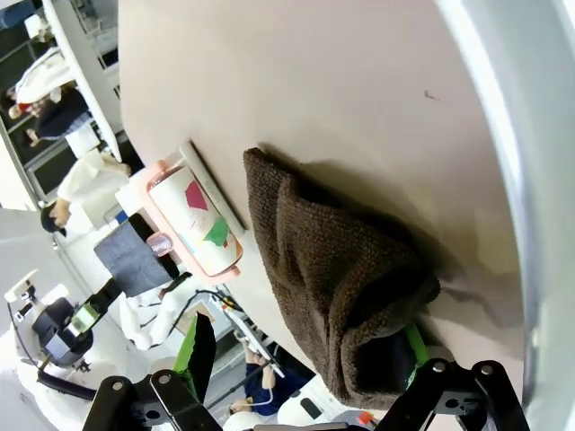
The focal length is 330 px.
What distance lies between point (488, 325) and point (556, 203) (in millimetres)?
88

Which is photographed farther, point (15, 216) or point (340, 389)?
point (15, 216)

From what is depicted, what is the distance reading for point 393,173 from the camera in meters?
0.116

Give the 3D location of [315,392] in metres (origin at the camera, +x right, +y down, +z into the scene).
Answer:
(0.064, 0.387, 0.669)

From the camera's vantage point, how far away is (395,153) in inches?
4.29

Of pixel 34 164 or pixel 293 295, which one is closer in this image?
pixel 293 295

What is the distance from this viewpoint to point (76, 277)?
14.897 ft

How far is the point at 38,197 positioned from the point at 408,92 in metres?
5.901

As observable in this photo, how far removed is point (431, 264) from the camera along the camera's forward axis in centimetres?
12.7

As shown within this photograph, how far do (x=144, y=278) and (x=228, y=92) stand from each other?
10.08 inches

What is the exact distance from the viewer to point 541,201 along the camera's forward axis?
50mm

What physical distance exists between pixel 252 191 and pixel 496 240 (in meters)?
0.123

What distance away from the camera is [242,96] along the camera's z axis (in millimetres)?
171

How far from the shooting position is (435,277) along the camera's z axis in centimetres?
12.2

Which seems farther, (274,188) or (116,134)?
(116,134)

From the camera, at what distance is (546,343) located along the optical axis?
6.3cm

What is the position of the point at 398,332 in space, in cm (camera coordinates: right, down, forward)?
(4.2, 4.3, 11.5)

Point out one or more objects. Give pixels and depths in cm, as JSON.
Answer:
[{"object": "cloth", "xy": [333, 270], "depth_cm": 11.7}]
